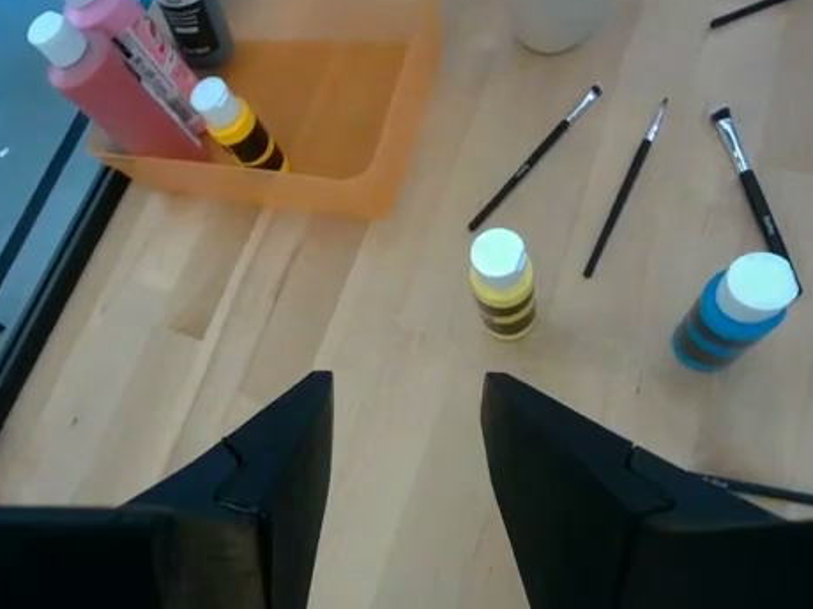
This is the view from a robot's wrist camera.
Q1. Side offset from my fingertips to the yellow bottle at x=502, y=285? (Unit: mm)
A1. 64mm to the right

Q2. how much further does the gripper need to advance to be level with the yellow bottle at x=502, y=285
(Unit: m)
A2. approx. 0.176m

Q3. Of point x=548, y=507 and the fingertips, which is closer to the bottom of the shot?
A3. point x=548, y=507

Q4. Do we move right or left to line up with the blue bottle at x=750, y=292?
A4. right

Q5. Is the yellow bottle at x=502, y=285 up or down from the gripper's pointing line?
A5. down

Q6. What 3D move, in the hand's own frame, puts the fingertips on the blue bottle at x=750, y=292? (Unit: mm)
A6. 158mm to the right, then 25mm down, then 132mm forward

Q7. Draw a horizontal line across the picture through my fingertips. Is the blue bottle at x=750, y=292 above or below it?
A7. above

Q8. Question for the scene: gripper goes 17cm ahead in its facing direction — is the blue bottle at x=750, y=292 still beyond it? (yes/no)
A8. no

